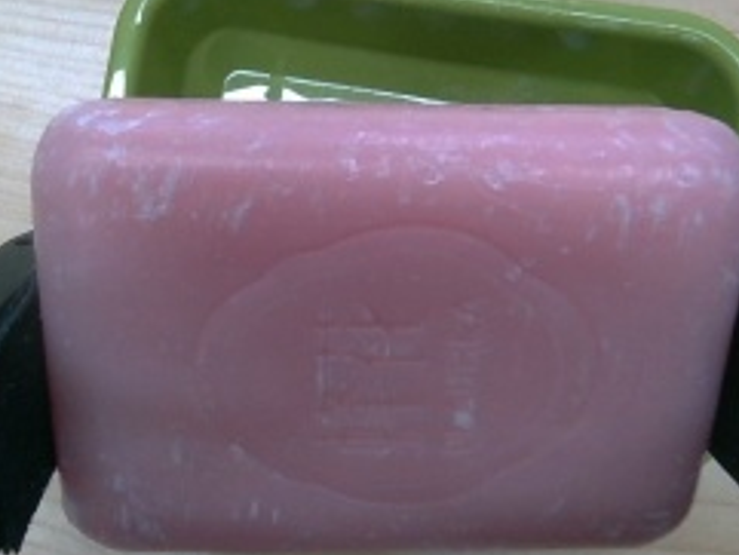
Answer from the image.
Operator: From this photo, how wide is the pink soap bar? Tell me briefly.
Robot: 4.9 centimeters or so.
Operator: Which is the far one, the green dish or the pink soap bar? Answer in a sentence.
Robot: The green dish sits farther back.
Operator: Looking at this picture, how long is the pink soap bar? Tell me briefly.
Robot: Roughly 7.4 centimeters at its longest.
